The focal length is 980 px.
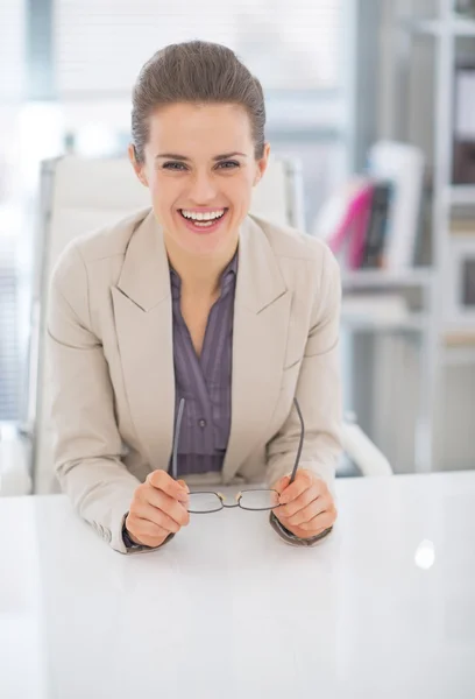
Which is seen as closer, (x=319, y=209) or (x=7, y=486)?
(x=7, y=486)

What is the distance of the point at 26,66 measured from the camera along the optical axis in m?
2.90

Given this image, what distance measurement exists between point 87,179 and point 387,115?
4.99 ft

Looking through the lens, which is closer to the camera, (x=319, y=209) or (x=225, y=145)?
(x=225, y=145)

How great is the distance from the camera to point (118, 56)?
296 cm

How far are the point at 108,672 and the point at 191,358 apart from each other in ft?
1.90

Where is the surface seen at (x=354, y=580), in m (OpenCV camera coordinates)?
(0.13, 0.25, 1.08)

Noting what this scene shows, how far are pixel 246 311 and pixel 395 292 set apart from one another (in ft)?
5.76

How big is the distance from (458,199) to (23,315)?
53.5 inches

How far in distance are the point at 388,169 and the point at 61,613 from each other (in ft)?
6.92

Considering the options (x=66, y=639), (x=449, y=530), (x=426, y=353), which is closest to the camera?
(x=66, y=639)

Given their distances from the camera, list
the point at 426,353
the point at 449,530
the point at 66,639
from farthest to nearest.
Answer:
the point at 426,353 > the point at 449,530 > the point at 66,639

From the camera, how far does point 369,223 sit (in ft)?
9.11

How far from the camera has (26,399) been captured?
69.5 inches

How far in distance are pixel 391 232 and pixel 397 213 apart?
0.18ft

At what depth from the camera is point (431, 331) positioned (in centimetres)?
285

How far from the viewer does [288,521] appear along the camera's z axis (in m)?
1.17

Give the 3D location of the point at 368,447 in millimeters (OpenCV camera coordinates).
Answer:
(208, 157, 1559)

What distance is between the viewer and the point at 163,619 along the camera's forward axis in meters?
0.98

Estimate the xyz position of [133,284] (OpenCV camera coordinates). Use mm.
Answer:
(-145, -90, 1364)

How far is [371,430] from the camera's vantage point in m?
3.24

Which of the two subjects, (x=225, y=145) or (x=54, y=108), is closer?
(x=225, y=145)

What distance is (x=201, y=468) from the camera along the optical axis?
149 centimetres
